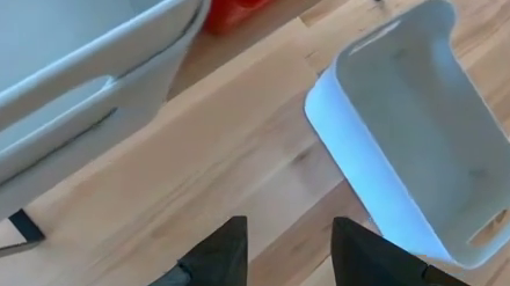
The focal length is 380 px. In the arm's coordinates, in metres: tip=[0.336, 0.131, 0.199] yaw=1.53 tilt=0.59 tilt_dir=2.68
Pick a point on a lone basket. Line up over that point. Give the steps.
Lone basket: at (434, 155)
Where the gripper would land: (207, 239)
Error right in the picture ≈ 0.227 m
Error up in the picture ≈ 0.083 m
Picture right, in the arm's axes = (cos(yaw), sin(yaw)) = (cos(1.53), sin(1.53)) = (0.041, 0.999)
Picture up, in the arm's axes = (-sin(yaw), cos(yaw)) = (-0.999, 0.041)
Move = error right × picture right + error up × picture up = 0.227 × (0.041, 0.999) + 0.083 × (-0.999, 0.041) = (-0.074, 0.230) m
Target = tip + move = (0.336, 0.131) + (-0.074, 0.230) = (0.262, 0.361) m
Distance to move = √((-0.074)² + 0.230²) = 0.242 m
Already lined up (within 0.02 m)? 0.242 ≥ 0.02, so no
